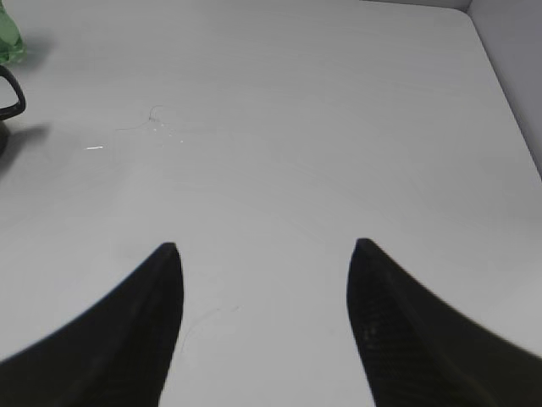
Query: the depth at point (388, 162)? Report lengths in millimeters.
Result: 427
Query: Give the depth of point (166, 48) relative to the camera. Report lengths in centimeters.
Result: 52.1
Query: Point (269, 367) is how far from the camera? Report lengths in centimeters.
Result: 29.9
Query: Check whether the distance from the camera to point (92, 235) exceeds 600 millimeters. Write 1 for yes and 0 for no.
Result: 0
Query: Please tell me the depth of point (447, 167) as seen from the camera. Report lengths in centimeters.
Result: 42.8
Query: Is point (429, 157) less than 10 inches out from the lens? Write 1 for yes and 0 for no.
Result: 0
